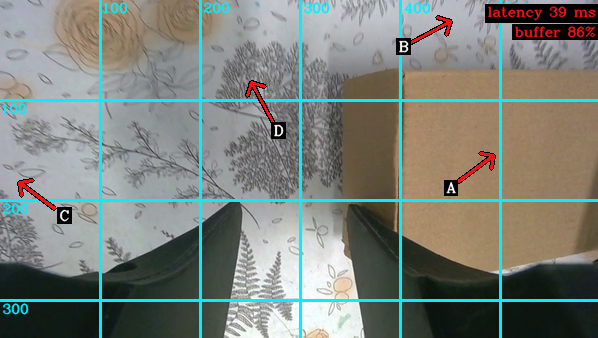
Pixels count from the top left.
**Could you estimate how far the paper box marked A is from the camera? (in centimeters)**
From where the picture was taken, the paper box marked A is about 12.9 cm away.

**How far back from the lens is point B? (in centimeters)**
Relative to the camera, point B sits at a depth of 17.9 cm.

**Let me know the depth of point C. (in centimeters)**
From where the picture was taken, point C is about 15.4 cm away.

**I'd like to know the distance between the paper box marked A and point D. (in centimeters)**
Taking depth into account, the paper box marked A and point D are 12.3 cm apart.

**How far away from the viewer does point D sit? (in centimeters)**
Seen from the camera, point D lies at a depth of 16.5 cm.

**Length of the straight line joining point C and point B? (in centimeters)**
Between point C and point B, the distance is 25.3 cm.

